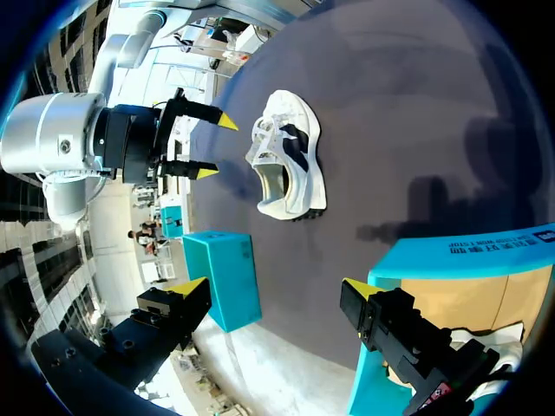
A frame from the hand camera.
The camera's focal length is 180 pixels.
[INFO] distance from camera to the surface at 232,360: 3199 millimeters
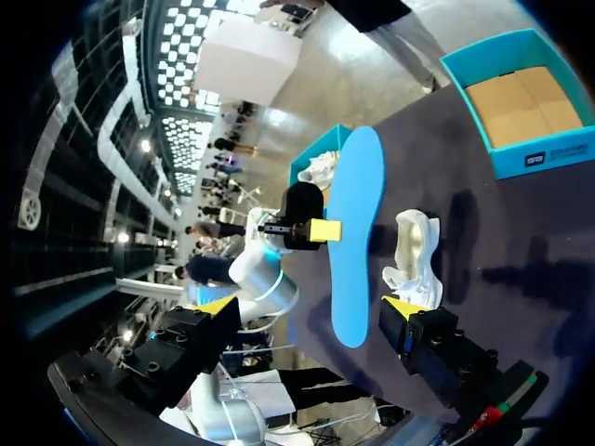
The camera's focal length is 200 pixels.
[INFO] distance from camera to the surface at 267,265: 423 millimeters
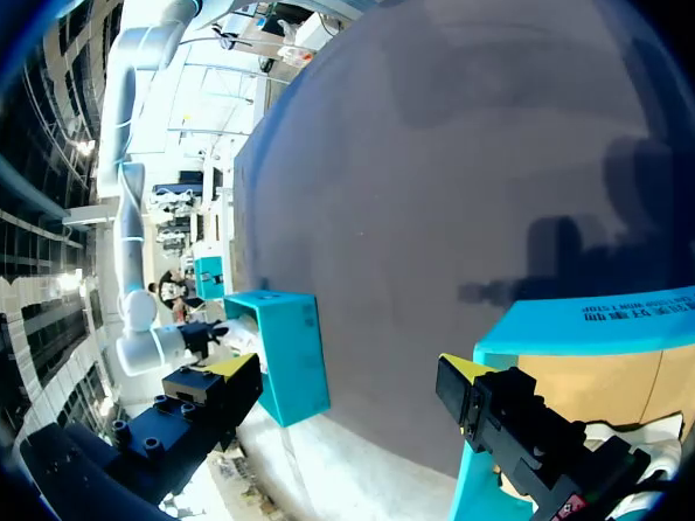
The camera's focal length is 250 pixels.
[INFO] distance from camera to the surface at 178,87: 1286 millimeters
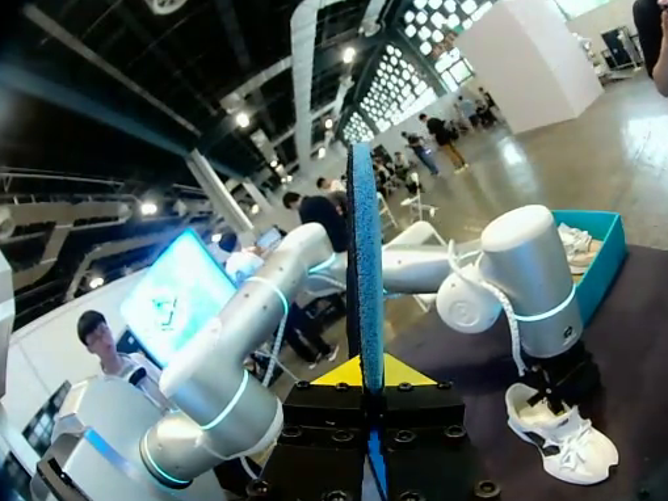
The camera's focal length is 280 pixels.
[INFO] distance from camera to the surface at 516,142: 4531 millimeters
